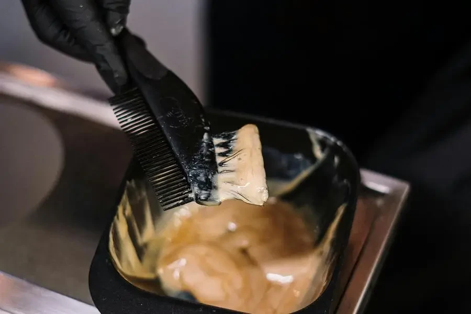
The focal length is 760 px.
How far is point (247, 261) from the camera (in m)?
0.475
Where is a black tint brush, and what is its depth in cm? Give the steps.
Location: (166, 128)
Edge pixels: (125, 29), (200, 203)
Apparent span = √((200 - 125)² + (203 - 29)²) = 189 px
True span ≈ 11.5 cm
Distance = focal length × true span / apparent span = 760 × 11.5 / 189 = 46.2 cm
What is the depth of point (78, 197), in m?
0.523
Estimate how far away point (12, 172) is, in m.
0.542
